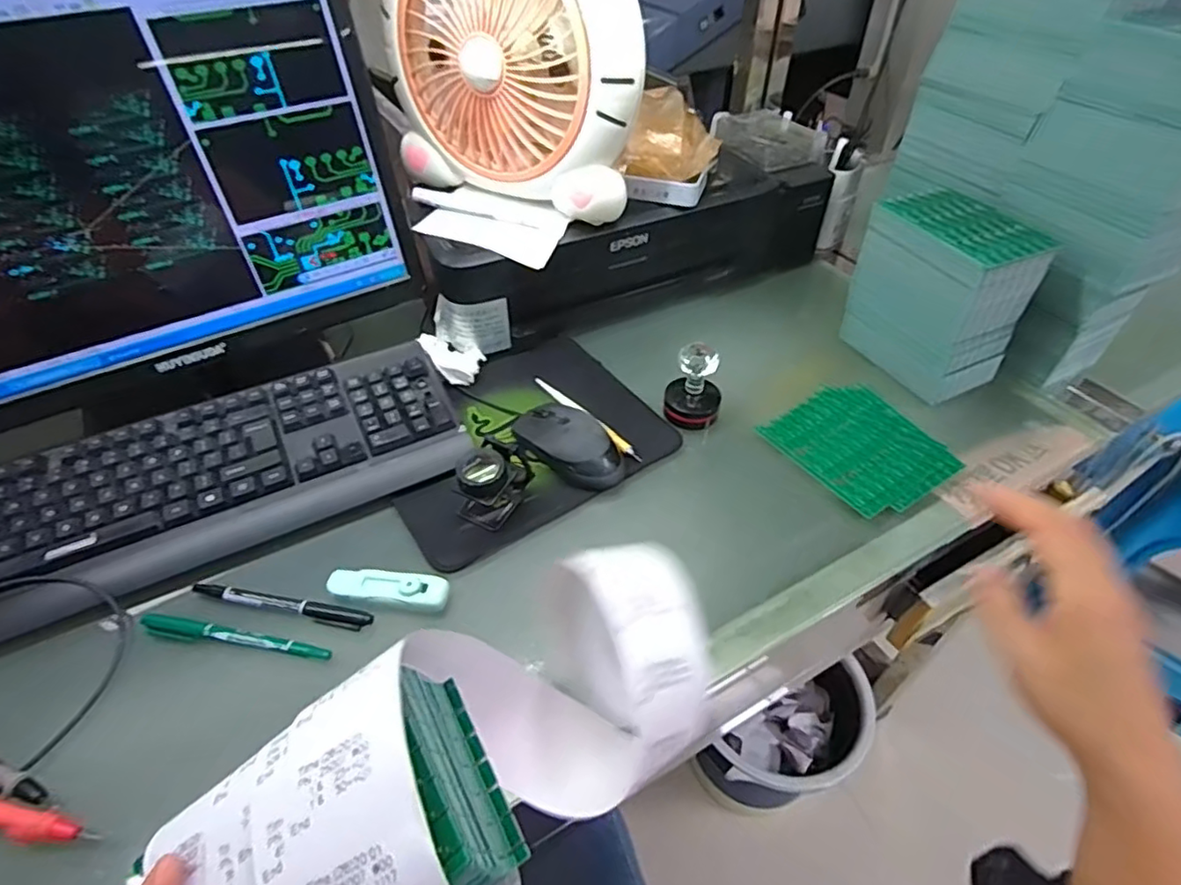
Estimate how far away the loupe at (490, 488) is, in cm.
50.0
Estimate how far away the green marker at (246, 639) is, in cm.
42.7
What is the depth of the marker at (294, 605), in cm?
44.5
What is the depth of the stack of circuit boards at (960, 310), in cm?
59.8
